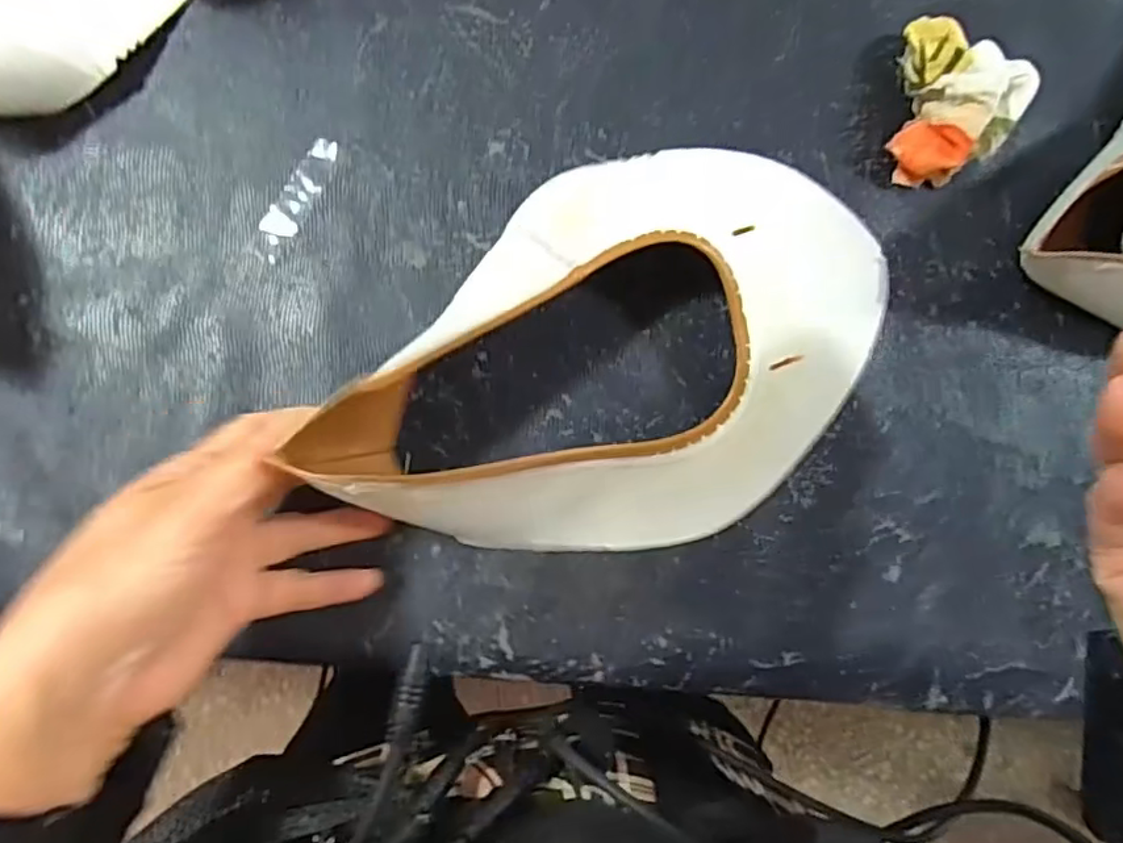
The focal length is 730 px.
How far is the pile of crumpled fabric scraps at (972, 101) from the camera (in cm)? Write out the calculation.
Edge pixels: (940, 15), (940, 187)
Real size ≈ 7.4 cm
Apparent size = 187 - 15 = 172 px
Distance from the camera = focal length * real size / apparent size = 730 * 7.4 / 172 = 31.4 cm
